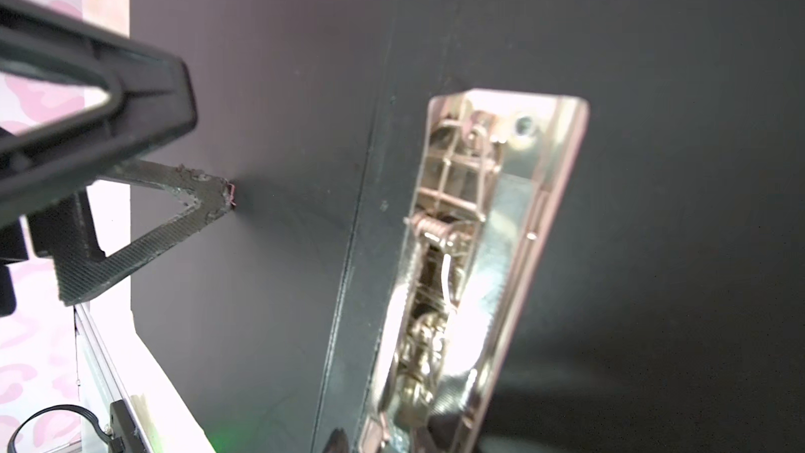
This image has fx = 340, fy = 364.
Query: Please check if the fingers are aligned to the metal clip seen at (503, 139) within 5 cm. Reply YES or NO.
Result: NO
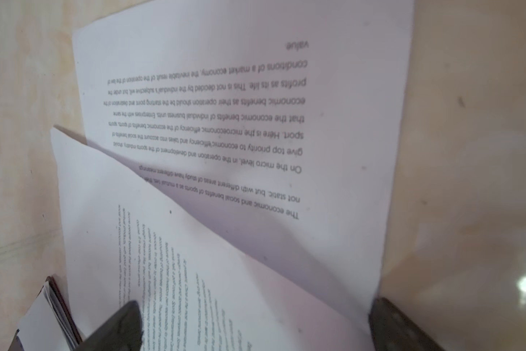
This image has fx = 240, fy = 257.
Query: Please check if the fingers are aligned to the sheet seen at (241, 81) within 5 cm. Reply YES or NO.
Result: NO
